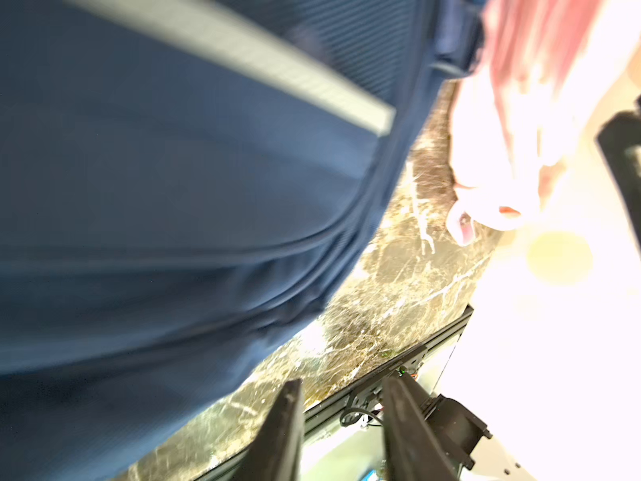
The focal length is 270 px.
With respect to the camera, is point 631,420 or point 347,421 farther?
point 631,420

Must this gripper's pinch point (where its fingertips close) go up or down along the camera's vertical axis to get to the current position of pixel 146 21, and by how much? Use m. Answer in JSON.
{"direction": "up", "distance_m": 0.098}

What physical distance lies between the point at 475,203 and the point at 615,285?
1.371ft

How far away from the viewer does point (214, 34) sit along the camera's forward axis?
0.073 meters

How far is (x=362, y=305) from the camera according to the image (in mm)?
296

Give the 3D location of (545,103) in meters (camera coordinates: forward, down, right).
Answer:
(0.193, -0.099, 0.174)

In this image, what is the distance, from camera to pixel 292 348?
0.253 m

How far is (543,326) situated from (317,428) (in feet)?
1.652

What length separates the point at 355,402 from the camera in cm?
38.9

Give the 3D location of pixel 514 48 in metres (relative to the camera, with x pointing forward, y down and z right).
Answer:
(0.159, -0.114, 0.123)

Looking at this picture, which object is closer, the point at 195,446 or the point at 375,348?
the point at 195,446

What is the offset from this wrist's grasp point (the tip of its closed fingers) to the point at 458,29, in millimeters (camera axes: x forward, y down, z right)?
(27, -144, 58)

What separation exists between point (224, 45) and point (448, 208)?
0.301m

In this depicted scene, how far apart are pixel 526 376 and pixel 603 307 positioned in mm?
205

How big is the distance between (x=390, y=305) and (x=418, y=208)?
0.129 metres

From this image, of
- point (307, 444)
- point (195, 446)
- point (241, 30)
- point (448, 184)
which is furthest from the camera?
point (307, 444)

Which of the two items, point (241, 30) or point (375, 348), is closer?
point (241, 30)

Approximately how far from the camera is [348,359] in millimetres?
335

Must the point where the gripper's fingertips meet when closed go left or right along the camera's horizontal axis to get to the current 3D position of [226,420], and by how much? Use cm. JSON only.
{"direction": "left", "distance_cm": 9.0}

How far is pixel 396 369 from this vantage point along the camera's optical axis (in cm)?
43.8

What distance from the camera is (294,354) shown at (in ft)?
0.850

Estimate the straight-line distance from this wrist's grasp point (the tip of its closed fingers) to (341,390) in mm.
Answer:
302

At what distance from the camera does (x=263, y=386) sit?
25.4cm

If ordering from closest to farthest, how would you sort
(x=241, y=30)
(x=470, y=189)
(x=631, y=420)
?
(x=241, y=30) < (x=470, y=189) < (x=631, y=420)

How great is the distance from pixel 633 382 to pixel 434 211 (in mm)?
513

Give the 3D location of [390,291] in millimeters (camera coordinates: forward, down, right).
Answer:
(322, 58, 87)

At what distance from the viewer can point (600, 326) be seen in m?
0.458
